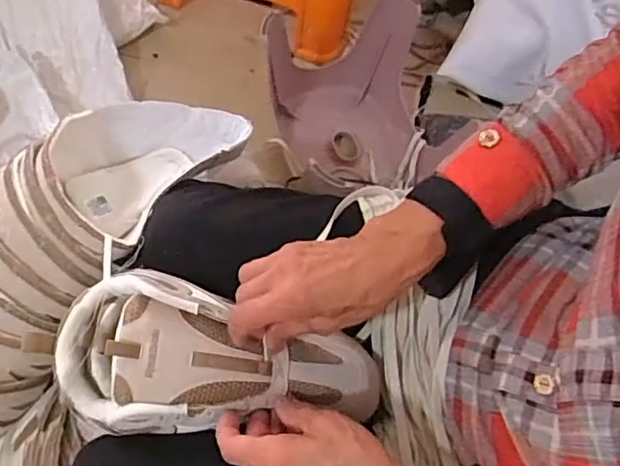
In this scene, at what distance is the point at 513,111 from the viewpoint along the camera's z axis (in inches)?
16.25

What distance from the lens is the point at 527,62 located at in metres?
1.050

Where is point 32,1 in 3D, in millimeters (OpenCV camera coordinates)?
(-463, -387, 929)

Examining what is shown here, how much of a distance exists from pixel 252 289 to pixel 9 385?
28.4cm

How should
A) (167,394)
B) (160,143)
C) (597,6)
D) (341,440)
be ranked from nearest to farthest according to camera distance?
(341,440) → (167,394) → (160,143) → (597,6)

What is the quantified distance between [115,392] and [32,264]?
161 millimetres

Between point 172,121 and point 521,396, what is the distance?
44.3 centimetres

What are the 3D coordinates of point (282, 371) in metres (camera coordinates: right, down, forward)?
(-0.022, 0.106, 0.444)

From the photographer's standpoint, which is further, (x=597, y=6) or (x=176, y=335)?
(x=597, y=6)

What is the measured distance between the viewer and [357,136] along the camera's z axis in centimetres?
102.5

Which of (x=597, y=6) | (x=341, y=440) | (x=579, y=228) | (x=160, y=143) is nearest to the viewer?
(x=341, y=440)

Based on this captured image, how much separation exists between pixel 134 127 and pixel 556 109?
41.3 centimetres

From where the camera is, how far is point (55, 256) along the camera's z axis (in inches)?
19.53

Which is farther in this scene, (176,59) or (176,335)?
(176,59)

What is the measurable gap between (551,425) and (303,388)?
0.167 m

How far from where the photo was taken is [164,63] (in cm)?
105.0

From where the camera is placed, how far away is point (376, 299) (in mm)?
397

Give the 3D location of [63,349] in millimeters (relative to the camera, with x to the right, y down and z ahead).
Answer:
(-188, 89, 425)

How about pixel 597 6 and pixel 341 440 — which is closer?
pixel 341 440

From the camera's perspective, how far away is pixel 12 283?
1.611 feet

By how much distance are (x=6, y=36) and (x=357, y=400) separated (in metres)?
0.829

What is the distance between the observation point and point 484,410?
41.7 cm

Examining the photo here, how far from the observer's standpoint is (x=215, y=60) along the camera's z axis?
108.7cm
